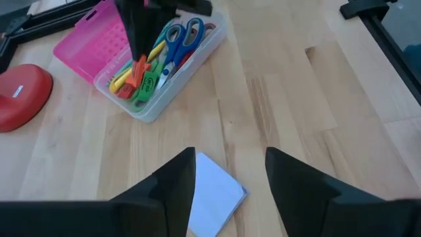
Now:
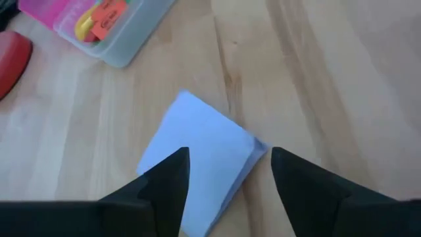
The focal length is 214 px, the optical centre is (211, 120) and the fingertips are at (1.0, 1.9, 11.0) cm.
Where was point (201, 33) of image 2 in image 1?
[209, 109]
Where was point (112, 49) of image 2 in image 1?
[148, 113]
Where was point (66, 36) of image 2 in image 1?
[100, 89]
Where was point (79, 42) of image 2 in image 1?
[113, 97]
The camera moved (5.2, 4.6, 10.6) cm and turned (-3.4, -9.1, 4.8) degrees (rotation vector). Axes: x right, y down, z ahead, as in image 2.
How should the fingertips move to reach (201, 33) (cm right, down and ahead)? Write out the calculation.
Match in image 1: (209, 109)
Lens distortion: small
Corrected for the turn = (209, 109) rotated by (3.4, 9.1, -4.8) degrees = (242, 95)
Disparity in y = 95 - 33 = 62 px
Pixels from centre = 95 - 120 = -25 px
Depth = (focal length * move down - pixels from centre * move ahead) / disparity = (214 * 4.6 - (-25) * 10.6) / 62 = (984.4 - (-265)) / 62 = 1249.4 / 62 = 20.2 cm
Right of the camera = (x - centre x) * depth / focal length = (201 - 211) * 20.2 / 214 = -0.9 cm
Down from the camera = (y - centre y) * depth / focal length = (33 - 120) * 20.2 / 214 = -8.2 cm
Offset = (right, down, depth) - fingertips = (-0.9, -8.2, 20.2) - (1.0, 1.9, 11.0) = (-1.9, -10.1, 9.2) cm
Would closing now pinch that exact spot? no
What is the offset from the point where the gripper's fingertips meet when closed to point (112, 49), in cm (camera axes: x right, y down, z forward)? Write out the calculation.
Match in image 1: (148, 113)
Lens distortion: small
Corrected for the turn = (148, 113) rotated by (3.4, 9.1, -4.8) degrees = (183, 104)
Disparity in x = 183 - 112 = 71 px
Pixels from centre = 183 - 211 = -28 px
Depth = (focal length * move right - pixels from centre * move ahead) / disparity = (214 * 5.2 - (-28) * 10.6) / 71 = (1112.8 - (-296.8)) / 71 = 1409.6 / 71 = 19.9 cm
Right of the camera ≈ -9.4 cm
Down from the camera ≈ -6.7 cm
Offset = (right, down, depth) - fingertips = (-9.4, -6.7, 19.9) - (1.0, 1.9, 11.0) = (-10.4, -8.6, 8.9) cm
Would closing now pinch that exact spot? no
